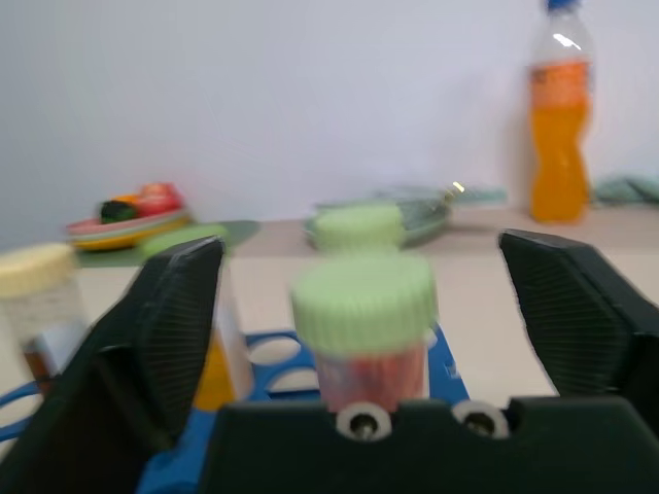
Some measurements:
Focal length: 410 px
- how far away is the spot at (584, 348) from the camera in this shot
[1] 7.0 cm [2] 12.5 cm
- 1
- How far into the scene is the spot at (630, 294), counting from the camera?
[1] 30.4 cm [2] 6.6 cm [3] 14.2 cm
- 2
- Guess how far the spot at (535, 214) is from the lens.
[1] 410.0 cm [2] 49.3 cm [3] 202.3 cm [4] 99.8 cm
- 2
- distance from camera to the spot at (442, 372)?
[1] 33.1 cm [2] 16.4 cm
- 2
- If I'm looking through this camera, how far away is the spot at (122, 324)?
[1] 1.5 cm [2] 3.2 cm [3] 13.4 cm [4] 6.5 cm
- 4
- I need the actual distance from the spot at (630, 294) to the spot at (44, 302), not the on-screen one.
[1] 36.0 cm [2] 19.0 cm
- 2
